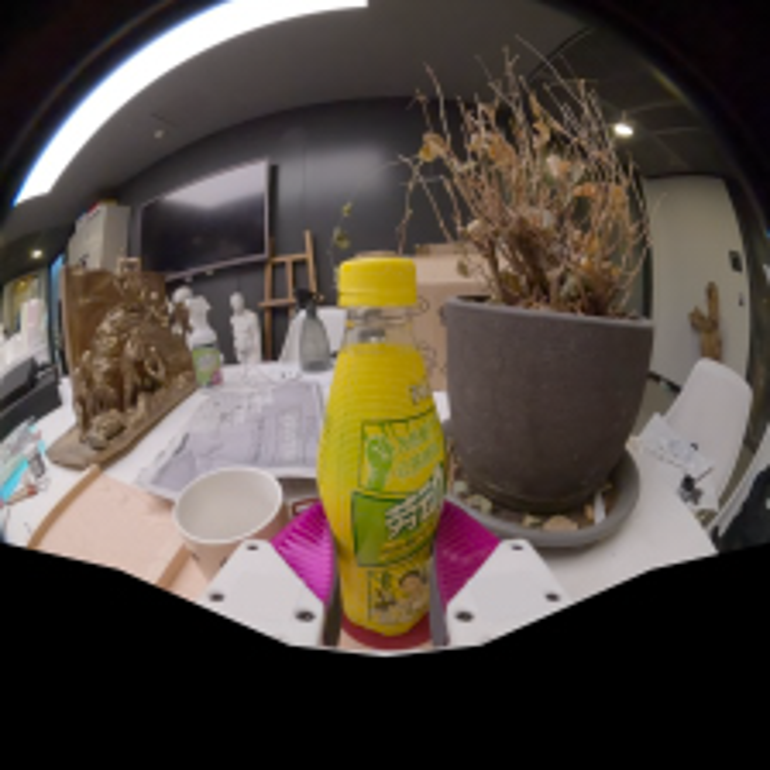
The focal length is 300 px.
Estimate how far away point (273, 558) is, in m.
0.088
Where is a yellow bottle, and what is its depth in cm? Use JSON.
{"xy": [379, 452], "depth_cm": 10.0}
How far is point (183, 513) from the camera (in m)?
0.164
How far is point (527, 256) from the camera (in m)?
0.230
